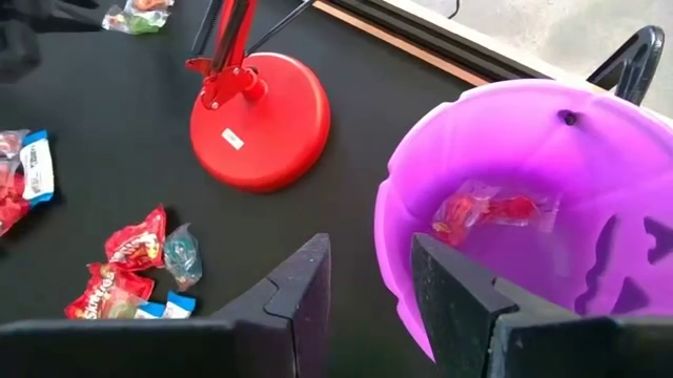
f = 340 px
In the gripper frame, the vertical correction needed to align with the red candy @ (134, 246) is 12 cm down.
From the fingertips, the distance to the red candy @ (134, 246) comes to 33 cm.
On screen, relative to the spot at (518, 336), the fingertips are higher.
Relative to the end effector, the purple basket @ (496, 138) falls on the right.
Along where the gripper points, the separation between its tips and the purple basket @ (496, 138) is 16 cm.
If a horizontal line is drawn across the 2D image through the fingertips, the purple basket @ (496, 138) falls above it.
